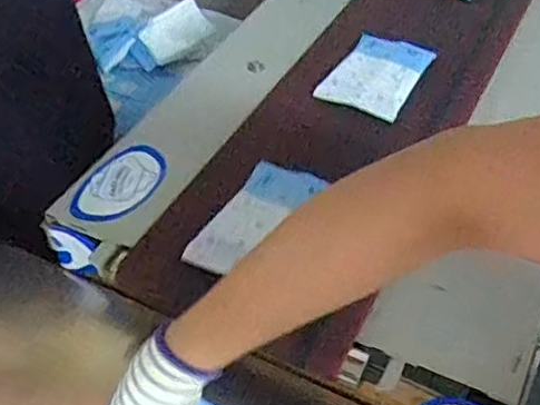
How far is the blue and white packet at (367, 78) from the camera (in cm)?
69.2
